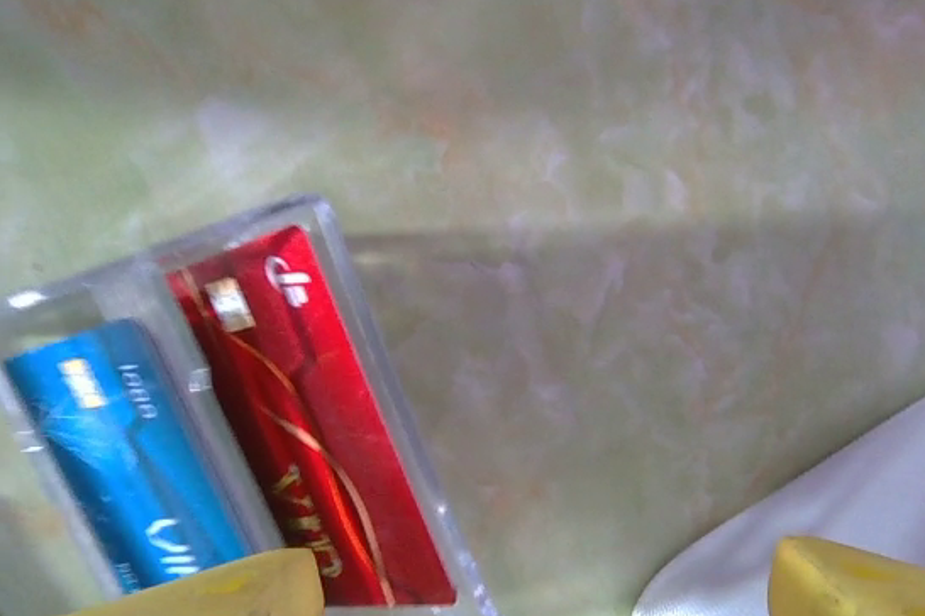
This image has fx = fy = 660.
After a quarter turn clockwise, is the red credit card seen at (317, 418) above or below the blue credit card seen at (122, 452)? Below
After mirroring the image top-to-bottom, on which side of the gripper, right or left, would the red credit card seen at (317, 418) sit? Left
